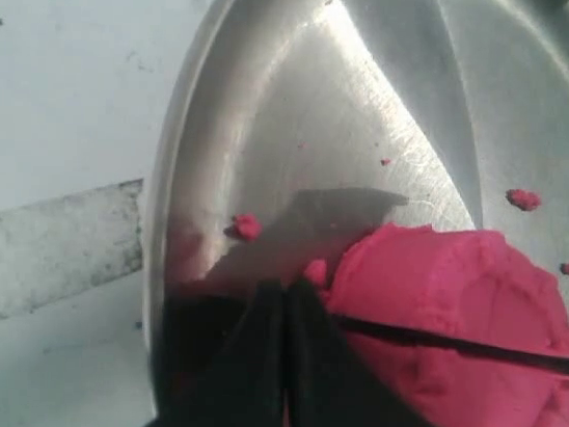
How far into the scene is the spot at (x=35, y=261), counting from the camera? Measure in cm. approximately 10.3 centimeters
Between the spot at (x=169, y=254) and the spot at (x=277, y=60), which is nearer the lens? the spot at (x=169, y=254)
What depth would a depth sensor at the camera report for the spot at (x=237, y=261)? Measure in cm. approximately 12.7 centimeters
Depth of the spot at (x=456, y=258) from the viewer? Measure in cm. approximately 12.6 centimeters
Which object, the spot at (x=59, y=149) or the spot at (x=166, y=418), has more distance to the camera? the spot at (x=59, y=149)
